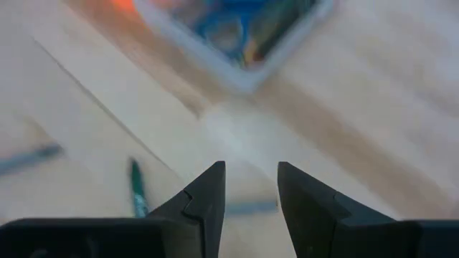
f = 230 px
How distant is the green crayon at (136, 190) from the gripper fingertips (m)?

About 0.100 metres

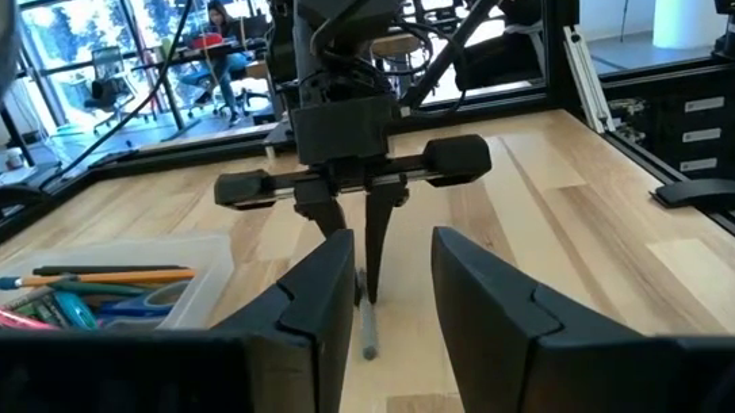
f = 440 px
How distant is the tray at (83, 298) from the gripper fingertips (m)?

About 0.332 metres

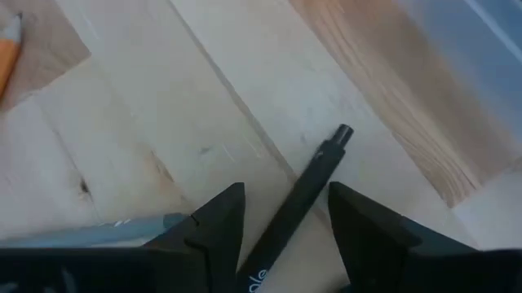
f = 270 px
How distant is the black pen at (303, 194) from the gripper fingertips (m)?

About 0.008 metres

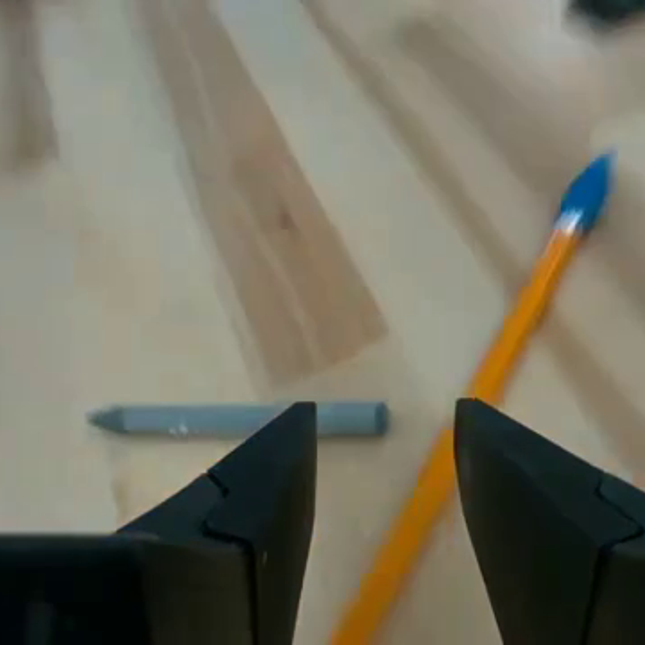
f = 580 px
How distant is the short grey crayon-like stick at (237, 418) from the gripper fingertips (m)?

About 0.062 metres

